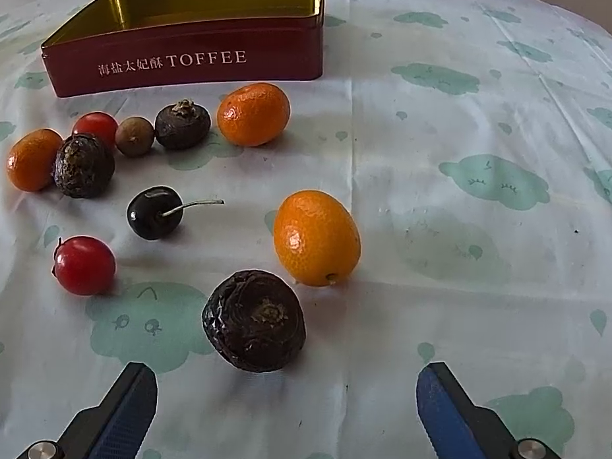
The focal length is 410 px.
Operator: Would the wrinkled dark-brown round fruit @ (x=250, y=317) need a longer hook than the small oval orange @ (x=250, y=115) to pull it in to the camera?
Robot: No
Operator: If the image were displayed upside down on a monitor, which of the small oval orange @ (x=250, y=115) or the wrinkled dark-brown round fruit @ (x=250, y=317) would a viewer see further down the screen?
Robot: The small oval orange
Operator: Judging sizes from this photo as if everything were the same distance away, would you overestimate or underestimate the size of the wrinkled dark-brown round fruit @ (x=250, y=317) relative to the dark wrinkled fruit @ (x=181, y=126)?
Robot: Overestimate
